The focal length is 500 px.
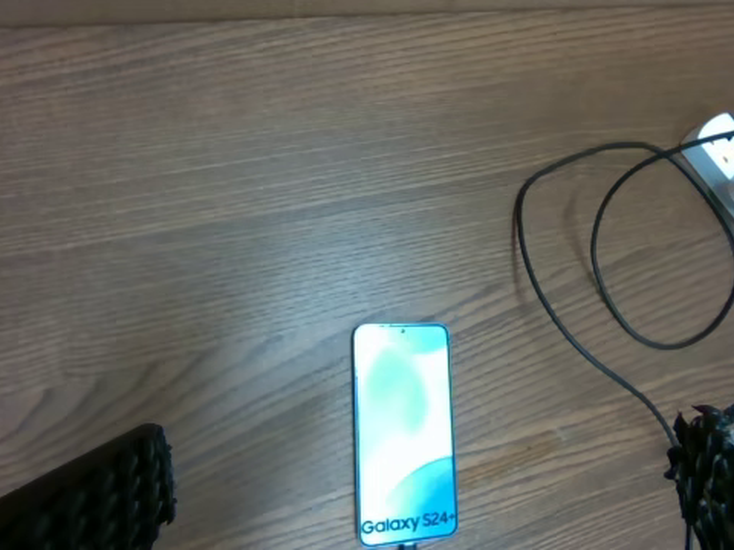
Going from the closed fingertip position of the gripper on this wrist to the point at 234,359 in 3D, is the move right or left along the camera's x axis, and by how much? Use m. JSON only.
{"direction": "left", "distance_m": 0.101}

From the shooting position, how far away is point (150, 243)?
14.43 inches

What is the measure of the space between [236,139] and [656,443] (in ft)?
1.446

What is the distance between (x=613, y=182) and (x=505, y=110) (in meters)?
0.127

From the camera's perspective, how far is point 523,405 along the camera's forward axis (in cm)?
40.1

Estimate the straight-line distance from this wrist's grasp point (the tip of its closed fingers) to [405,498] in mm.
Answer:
298

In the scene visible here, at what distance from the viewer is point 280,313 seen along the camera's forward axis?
1.232 feet

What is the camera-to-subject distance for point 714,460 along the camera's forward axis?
7.9 cm

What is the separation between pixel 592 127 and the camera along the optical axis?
0.465 metres

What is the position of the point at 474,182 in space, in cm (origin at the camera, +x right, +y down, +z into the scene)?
(9.5, -8.1, 42.8)

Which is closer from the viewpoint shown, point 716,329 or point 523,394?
point 523,394

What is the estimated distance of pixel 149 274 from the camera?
0.362 metres

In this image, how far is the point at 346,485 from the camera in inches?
14.28

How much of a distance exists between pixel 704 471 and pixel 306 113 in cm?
38.1

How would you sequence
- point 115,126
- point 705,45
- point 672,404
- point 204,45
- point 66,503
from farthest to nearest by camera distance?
point 705,45, point 672,404, point 204,45, point 115,126, point 66,503

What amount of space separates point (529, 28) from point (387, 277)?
29.1cm

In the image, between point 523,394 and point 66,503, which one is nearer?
point 66,503

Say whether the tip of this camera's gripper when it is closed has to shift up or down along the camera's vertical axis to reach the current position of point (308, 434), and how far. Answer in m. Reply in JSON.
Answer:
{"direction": "down", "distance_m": 0.082}

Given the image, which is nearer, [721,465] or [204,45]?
[721,465]

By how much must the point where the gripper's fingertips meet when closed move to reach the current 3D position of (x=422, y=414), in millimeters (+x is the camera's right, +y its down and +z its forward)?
(35, 72, 280)

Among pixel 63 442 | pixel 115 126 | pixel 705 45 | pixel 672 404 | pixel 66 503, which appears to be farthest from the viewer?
pixel 705 45

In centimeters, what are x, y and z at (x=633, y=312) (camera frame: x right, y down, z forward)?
(24.7, 3.5, 43.8)

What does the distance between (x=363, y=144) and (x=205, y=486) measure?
0.922ft

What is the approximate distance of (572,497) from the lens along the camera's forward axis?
396mm

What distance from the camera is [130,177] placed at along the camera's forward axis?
372mm

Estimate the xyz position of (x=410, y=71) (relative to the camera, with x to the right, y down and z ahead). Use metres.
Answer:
(0.039, -0.180, 0.434)

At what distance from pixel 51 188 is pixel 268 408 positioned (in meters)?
0.213
